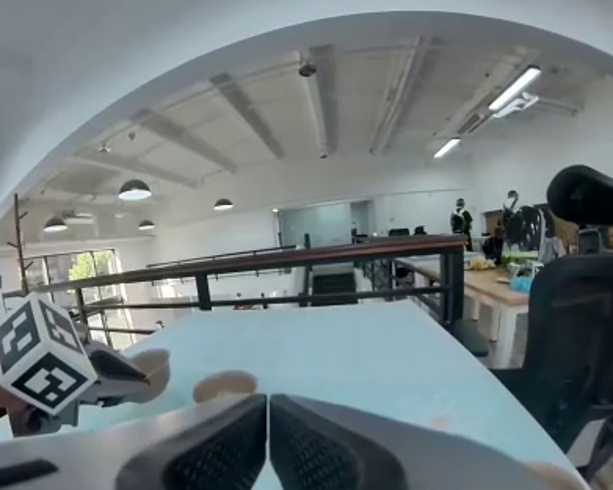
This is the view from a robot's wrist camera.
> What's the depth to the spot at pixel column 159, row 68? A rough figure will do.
111 cm
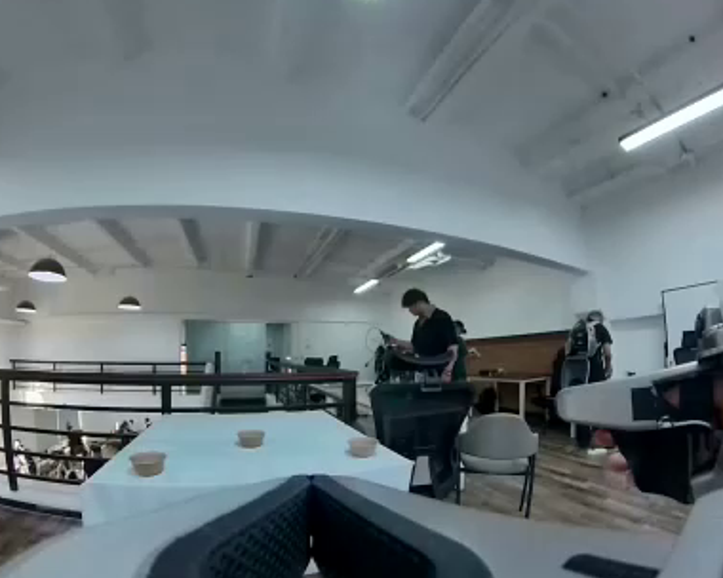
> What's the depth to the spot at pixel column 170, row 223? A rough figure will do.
452 cm
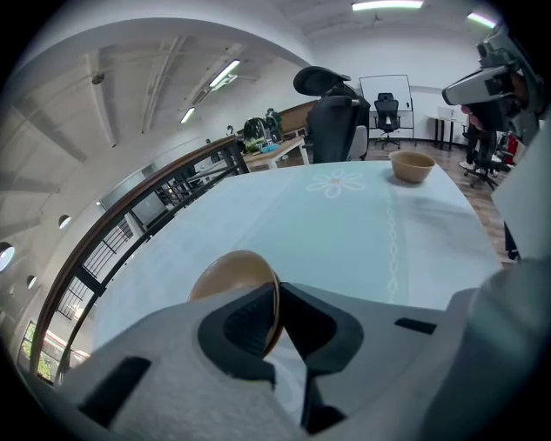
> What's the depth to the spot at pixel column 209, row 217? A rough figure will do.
41 cm
